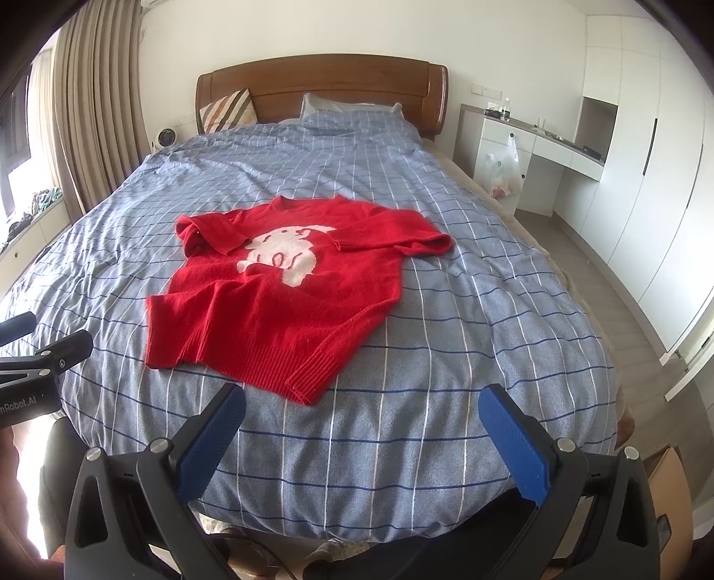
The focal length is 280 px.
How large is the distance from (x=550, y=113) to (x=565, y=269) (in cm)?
136.8

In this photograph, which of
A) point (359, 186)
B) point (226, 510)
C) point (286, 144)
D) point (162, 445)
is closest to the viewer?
point (162, 445)

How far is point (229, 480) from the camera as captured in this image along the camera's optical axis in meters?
0.22

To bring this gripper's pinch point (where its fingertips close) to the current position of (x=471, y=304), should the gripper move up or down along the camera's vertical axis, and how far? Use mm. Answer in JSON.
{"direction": "up", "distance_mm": 39}

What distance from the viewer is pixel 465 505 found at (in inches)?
7.94

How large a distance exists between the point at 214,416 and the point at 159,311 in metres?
0.28

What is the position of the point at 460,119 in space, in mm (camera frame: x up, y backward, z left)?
(1388, -1593, -741)

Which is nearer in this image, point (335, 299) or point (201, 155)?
point (335, 299)

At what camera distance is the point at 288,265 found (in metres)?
0.39

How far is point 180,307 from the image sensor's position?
0.28 meters

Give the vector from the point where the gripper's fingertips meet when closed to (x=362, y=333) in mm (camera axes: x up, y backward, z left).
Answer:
(8, -153, -1)

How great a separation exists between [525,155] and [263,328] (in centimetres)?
189.4

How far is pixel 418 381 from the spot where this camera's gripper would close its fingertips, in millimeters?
159

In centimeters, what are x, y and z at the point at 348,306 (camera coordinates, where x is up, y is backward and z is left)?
(-0.1, -32.4, 1.5)

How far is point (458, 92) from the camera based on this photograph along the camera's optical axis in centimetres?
146.5

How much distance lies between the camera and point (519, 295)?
37.1 centimetres

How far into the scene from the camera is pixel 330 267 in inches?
15.28

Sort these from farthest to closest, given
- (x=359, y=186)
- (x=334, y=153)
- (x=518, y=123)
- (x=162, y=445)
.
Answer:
(x=518, y=123) > (x=334, y=153) > (x=359, y=186) > (x=162, y=445)

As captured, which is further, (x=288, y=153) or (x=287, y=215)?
(x=288, y=153)

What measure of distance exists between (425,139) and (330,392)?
1.79 metres

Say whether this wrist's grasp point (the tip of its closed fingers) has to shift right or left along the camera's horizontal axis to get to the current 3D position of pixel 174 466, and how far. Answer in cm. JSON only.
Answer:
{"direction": "left", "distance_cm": 5.5}

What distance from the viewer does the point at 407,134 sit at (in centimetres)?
126.3

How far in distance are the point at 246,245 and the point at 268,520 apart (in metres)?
0.41

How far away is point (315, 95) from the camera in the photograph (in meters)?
1.33

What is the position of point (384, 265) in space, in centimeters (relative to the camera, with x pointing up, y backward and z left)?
(5.9, -39.2, -3.4)

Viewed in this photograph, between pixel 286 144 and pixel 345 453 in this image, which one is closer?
pixel 345 453

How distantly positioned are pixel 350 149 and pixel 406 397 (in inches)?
41.69
